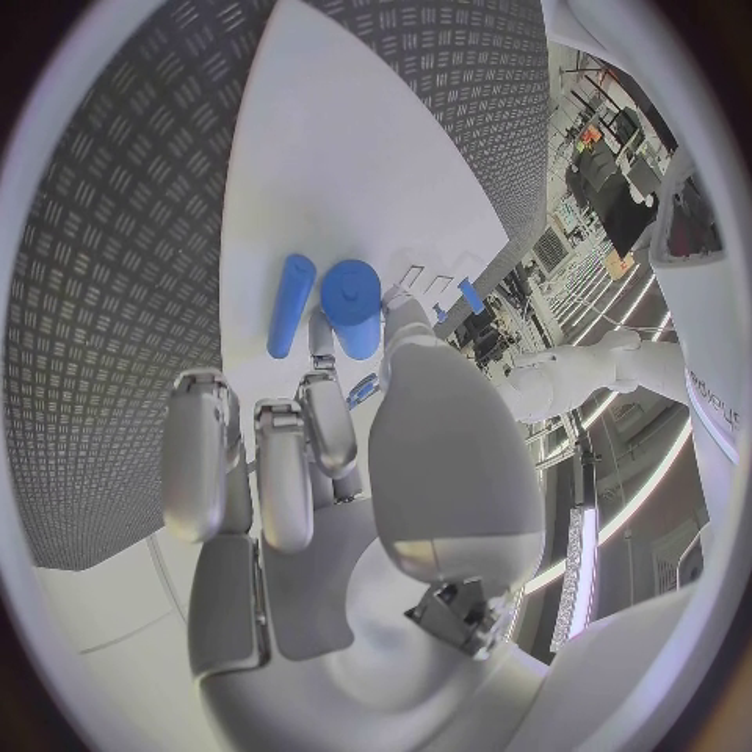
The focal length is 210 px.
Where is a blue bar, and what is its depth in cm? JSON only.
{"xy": [289, 306], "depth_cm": 8.9}
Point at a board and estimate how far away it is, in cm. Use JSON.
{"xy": [314, 174], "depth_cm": 6.4}
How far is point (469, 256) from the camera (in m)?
0.226
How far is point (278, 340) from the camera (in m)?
0.103
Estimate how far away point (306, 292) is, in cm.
8.8
